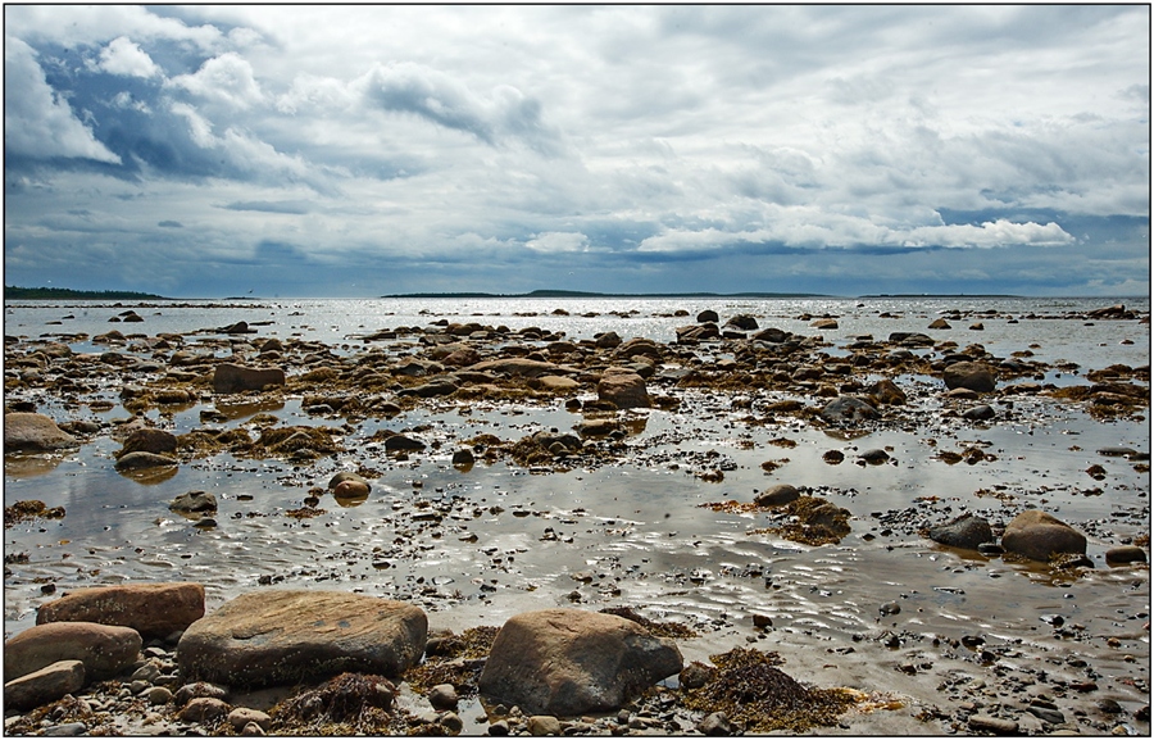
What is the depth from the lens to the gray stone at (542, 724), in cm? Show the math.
Opposite edges: (527, 725), (560, 725)
Actual span across the line of sight ≈ 24.3 cm
Span in the image = 560 − 527 = 33 px
Focal length ≈ 800 px
Depth = focal length × actual span ÷ span in the image = 800 × 24.3 ÷ 33 = 589.1 cm
